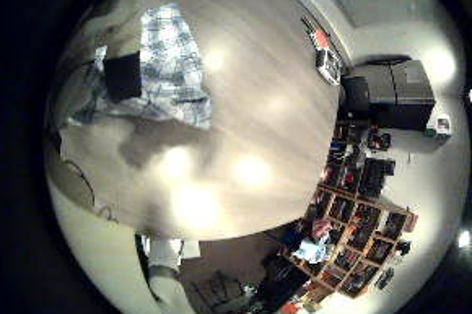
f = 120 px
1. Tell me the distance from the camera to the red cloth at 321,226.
Somewhere near 1.101 m.
